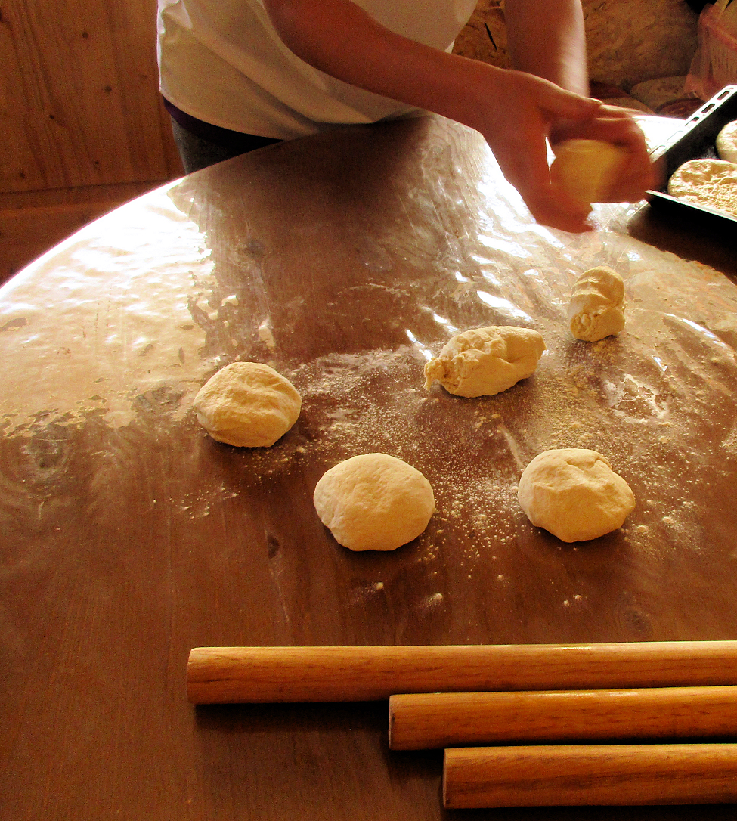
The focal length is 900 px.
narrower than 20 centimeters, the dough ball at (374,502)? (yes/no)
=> yes
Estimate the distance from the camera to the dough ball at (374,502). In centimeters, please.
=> 70.5 centimeters
